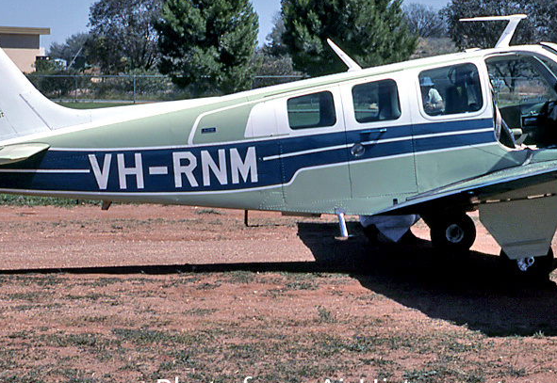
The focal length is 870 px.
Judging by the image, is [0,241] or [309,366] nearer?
[309,366]

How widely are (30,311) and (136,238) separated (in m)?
3.90

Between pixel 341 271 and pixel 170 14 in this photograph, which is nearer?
pixel 341 271

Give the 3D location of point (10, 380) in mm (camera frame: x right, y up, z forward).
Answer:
(-2047, -1448, 6865)

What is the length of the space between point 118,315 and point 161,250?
10.5 ft

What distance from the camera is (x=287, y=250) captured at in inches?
471

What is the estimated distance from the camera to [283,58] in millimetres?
63580

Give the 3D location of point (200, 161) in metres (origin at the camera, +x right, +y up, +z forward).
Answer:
(-0.89, 0.35, 9.95)

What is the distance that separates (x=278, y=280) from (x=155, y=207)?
702 cm

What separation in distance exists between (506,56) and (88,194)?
5.07 meters

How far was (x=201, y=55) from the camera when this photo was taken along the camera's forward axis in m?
40.3

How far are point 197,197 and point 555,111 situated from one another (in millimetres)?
4390

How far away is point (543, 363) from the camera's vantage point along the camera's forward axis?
714cm

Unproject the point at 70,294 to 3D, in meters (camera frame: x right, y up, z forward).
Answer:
(-2.27, -1.12, 9.68)

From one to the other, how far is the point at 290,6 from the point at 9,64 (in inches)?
1172

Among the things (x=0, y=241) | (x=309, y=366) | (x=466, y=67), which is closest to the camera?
(x=309, y=366)

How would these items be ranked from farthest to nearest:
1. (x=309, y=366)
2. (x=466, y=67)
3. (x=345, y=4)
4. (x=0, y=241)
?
(x=345, y=4)
(x=0, y=241)
(x=466, y=67)
(x=309, y=366)

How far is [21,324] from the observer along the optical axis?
8526 millimetres

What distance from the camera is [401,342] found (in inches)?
308

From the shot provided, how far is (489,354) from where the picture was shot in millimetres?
7417

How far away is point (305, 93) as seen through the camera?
9837 mm

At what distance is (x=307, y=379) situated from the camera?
684cm
